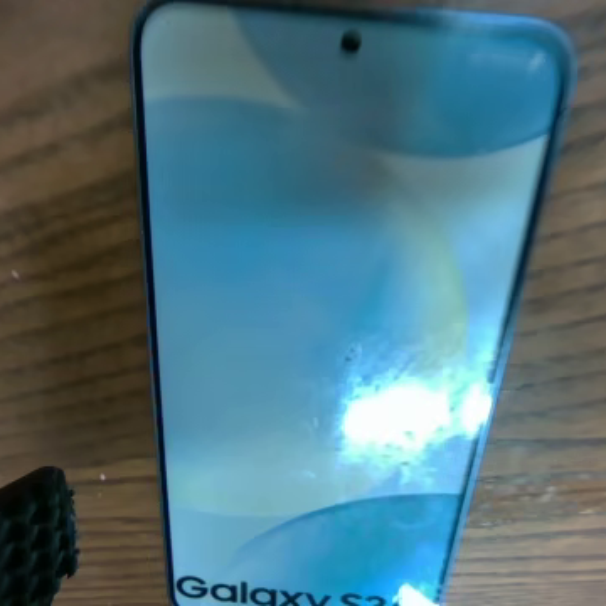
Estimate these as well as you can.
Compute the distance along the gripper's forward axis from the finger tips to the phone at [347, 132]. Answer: 0.029 meters
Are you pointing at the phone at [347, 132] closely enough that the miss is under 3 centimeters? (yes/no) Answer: no
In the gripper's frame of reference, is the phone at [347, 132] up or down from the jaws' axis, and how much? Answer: up: 0.057 meters
